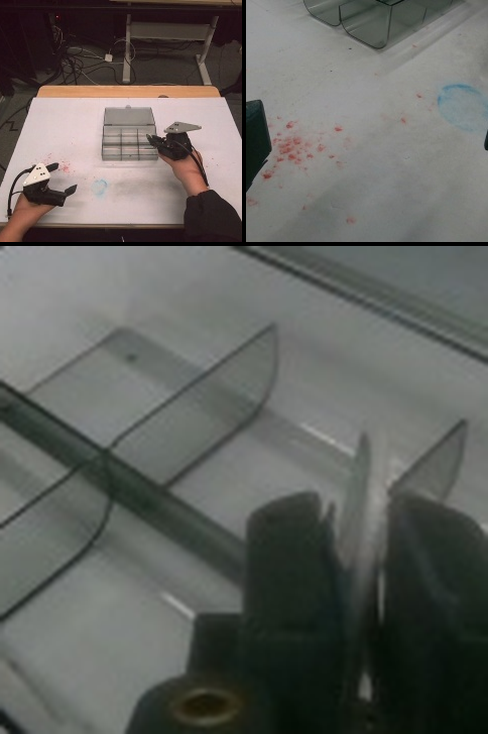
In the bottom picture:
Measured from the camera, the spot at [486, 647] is 7.4 centimetres away.
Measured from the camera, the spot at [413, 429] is 22.4 centimetres away.
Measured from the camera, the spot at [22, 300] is 24.3 centimetres away.
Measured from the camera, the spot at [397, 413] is 22.5 centimetres away.
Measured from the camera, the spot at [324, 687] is 7.8 centimetres away.
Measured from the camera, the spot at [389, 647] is 9.4 centimetres away.
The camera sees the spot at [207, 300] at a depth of 25.0 centimetres.
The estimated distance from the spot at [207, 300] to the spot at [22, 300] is 5.0 centimetres.
